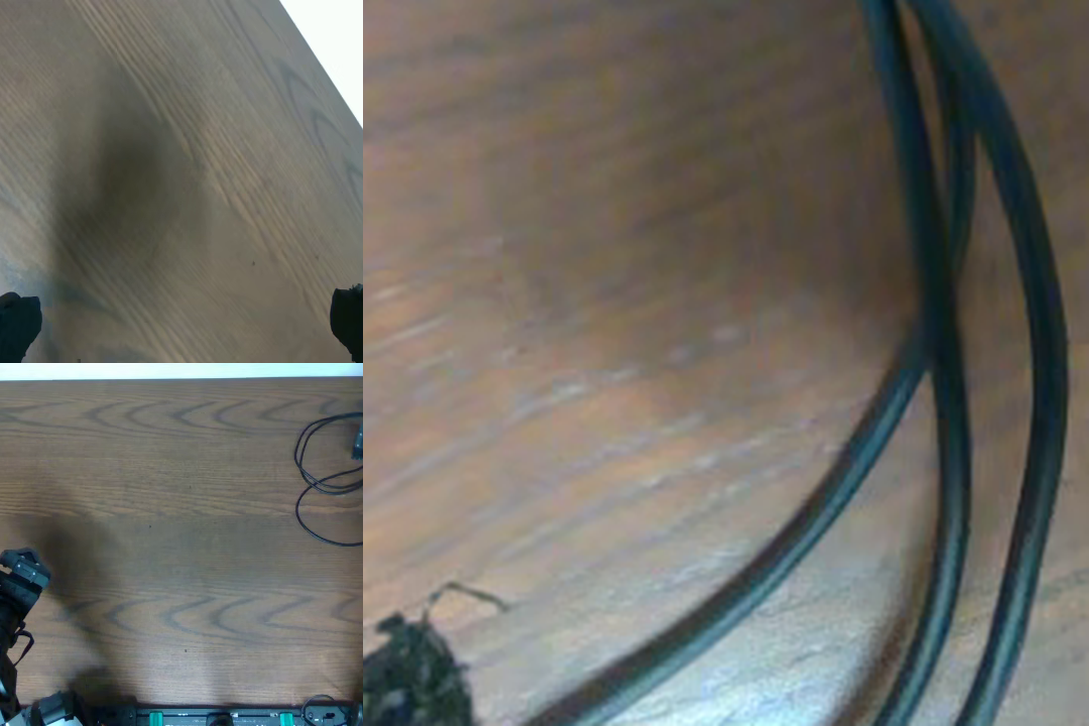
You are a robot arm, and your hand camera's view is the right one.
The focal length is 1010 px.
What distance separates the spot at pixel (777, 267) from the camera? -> 6.4 inches
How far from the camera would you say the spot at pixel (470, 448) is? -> 6.6 inches
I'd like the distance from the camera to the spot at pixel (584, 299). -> 6.6 inches
